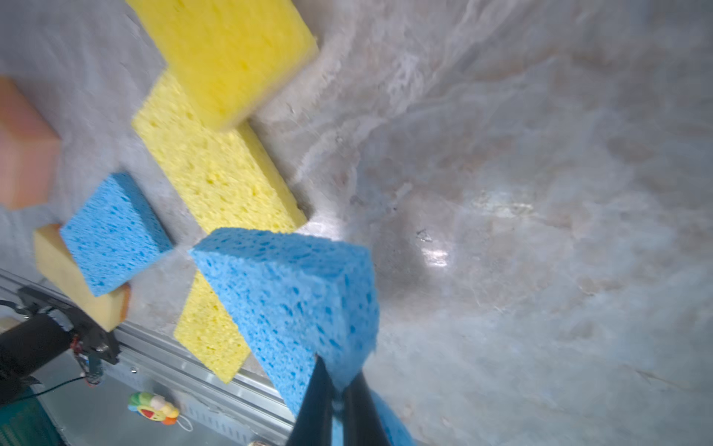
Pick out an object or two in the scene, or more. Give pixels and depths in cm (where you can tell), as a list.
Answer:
- blue sponge [293,294]
- marbled counter [540,231]: 13.1 cm

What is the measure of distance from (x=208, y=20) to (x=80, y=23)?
145mm

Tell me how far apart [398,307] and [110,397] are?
22.16 inches

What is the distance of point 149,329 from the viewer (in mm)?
308

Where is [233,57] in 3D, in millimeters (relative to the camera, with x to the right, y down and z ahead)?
(-51, -77, 124)

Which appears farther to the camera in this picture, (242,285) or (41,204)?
(41,204)

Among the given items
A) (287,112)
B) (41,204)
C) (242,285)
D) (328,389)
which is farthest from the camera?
(41,204)

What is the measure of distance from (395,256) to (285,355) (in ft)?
0.296

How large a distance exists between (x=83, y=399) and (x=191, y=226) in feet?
1.901

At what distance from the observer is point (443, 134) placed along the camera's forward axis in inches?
5.13

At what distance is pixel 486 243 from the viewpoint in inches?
5.60

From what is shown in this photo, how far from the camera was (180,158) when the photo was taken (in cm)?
17.4

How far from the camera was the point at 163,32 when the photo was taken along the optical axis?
0.127 metres

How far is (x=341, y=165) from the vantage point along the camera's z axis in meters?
0.154

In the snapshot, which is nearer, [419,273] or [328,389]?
[328,389]

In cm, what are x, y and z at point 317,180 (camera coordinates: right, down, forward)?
(-1.3, -2.6, 16.3)

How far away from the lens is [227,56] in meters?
0.124

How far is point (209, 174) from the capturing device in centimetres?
17.0
